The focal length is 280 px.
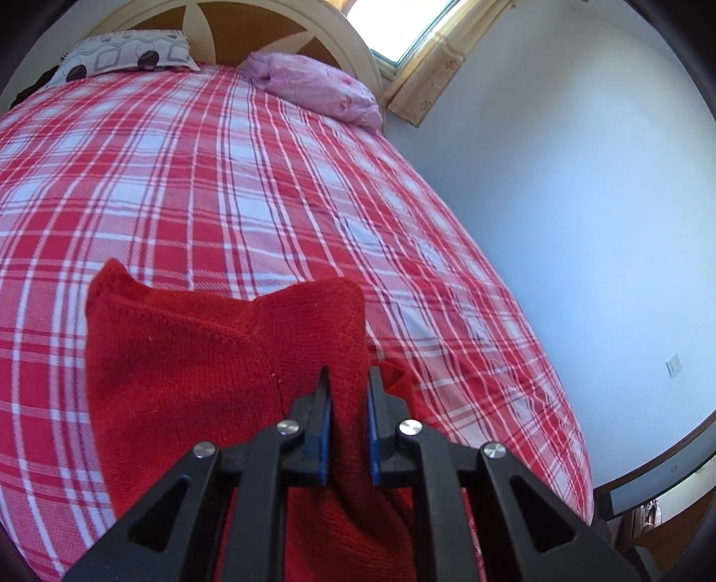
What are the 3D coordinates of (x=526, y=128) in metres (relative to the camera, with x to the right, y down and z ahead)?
(1.111, -1.104, 1.172)

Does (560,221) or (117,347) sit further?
(560,221)

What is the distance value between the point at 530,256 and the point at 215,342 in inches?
62.52

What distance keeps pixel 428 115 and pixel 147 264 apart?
5.956 ft

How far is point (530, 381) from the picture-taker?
41.3 centimetres

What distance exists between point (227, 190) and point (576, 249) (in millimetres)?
1535

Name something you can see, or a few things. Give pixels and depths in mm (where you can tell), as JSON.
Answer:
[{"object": "pale wall", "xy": [559, 179], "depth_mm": 1073}, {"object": "patterned pillow", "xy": [129, 53]}, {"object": "red knit garment", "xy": [201, 358], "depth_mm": 129}]

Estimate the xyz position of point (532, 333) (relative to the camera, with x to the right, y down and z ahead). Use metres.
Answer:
(0.466, 0.075, 0.582)

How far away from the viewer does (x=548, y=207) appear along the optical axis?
1151mm

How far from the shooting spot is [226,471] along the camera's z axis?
6.1 centimetres

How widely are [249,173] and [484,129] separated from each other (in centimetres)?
181.4

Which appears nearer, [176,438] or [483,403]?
[176,438]

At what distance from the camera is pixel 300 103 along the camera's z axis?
73.0 centimetres

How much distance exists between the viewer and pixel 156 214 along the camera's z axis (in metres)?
0.22

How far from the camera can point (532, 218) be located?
1.24m

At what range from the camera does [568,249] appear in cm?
107.7

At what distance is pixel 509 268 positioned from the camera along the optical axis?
1.37 meters

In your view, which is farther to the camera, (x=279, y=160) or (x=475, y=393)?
(x=279, y=160)
